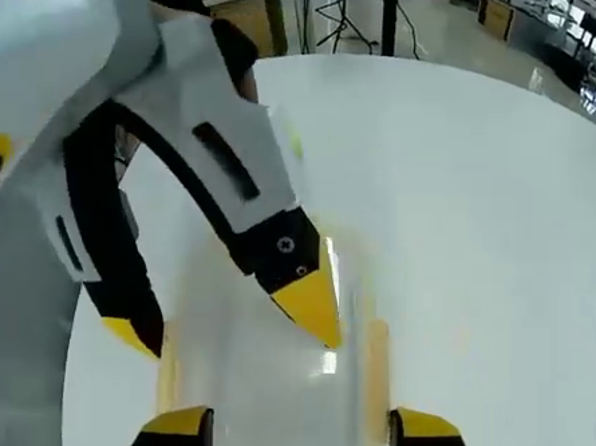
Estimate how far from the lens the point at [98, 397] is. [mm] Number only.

177

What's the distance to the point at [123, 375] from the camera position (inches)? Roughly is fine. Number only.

7

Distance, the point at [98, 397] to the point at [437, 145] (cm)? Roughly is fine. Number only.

45

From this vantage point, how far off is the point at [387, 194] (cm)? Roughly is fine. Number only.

26

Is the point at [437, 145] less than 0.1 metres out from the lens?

no

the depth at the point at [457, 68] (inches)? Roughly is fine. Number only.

17

